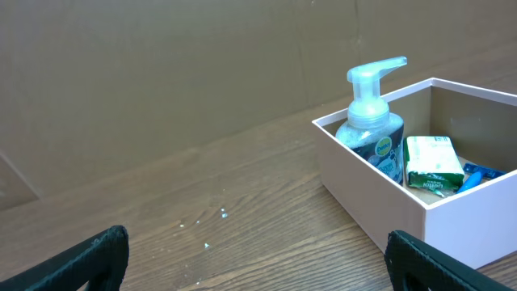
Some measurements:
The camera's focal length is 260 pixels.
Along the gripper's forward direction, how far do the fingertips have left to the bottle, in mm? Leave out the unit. 192
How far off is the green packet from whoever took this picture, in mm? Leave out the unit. 308
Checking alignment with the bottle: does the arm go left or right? right
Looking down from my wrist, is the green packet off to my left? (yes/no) no
